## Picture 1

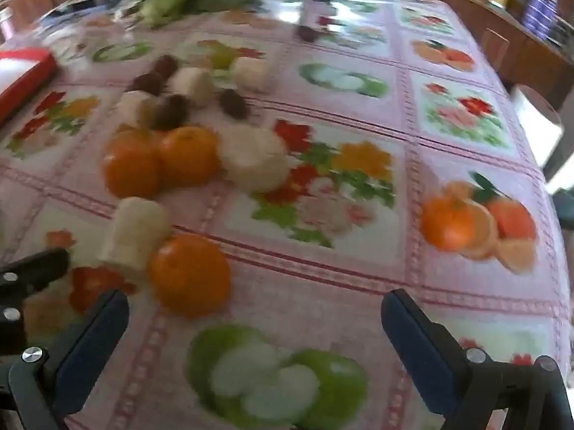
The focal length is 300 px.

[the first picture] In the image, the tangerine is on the left.
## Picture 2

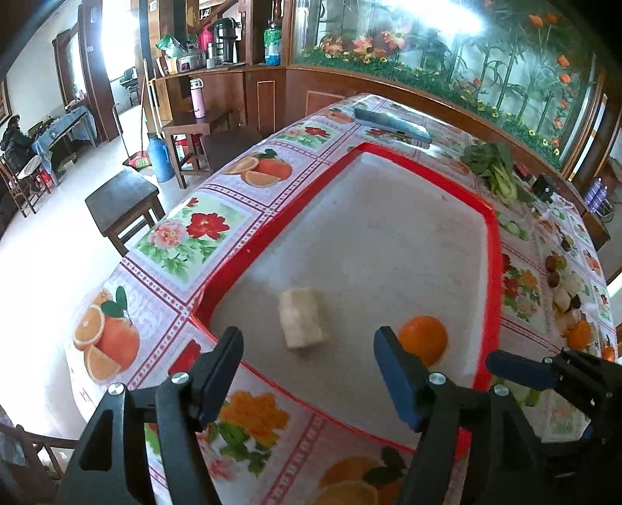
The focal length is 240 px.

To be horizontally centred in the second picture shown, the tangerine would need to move left.
